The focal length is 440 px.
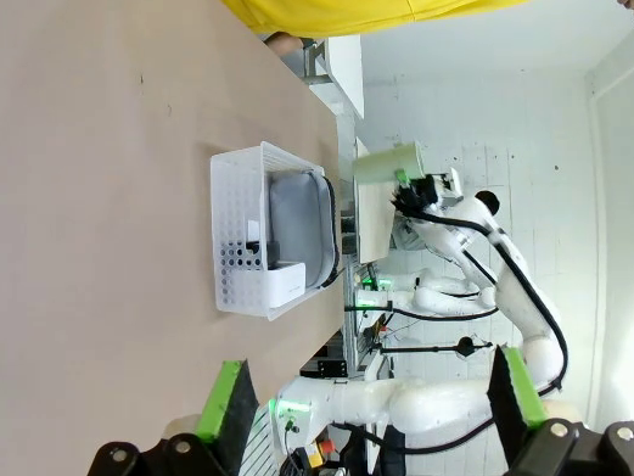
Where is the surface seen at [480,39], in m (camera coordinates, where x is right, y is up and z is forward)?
(1.332, 1.664, 3.233)

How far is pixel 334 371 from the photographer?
7.530 ft

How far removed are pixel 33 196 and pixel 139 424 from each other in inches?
9.20

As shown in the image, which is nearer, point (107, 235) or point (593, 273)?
point (107, 235)

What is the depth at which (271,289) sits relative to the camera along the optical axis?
0.549 metres

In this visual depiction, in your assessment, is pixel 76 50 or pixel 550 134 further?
pixel 550 134

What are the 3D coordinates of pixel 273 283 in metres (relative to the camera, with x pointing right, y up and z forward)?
(-0.056, -0.057, 0.551)

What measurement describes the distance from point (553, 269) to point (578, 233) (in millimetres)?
407

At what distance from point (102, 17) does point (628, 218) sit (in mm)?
3655

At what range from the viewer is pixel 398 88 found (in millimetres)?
4161

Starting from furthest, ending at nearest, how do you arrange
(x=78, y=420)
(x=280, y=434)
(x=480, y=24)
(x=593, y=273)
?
1. (x=593, y=273)
2. (x=480, y=24)
3. (x=280, y=434)
4. (x=78, y=420)

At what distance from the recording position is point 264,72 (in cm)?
72.4

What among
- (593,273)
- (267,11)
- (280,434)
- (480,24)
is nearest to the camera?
(267,11)

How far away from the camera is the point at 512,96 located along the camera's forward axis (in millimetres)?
3719

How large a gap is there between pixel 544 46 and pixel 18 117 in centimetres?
387.5

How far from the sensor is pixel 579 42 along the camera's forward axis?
2.892 m

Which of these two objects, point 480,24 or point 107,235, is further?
point 480,24

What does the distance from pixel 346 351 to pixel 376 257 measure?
647 millimetres

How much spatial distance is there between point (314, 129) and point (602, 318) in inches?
139.85

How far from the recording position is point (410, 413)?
955 millimetres

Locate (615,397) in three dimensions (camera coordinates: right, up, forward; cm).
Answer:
(249.1, -134.4, 293.1)

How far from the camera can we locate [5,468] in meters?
0.219

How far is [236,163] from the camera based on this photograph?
20.78 inches
